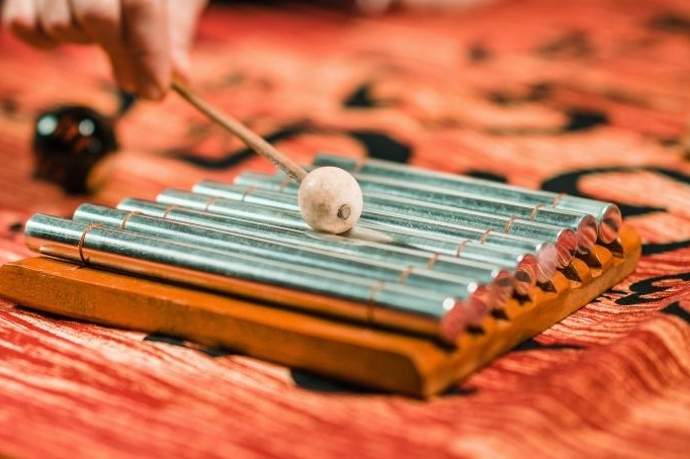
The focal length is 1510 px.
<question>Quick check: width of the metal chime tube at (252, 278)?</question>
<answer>15 mm</answer>
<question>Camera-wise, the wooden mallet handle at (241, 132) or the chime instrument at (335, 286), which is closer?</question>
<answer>the chime instrument</answer>
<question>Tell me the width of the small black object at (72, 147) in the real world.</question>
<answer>42 mm</answer>
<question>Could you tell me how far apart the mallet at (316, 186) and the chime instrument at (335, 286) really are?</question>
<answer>52 mm</answer>
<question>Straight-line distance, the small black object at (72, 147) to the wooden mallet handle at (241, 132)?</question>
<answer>119 mm</answer>
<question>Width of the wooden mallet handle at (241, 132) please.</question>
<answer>6 mm</answer>
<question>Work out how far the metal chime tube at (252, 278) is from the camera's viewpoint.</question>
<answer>569 mm</answer>
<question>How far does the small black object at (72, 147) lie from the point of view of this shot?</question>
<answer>757 mm</answer>
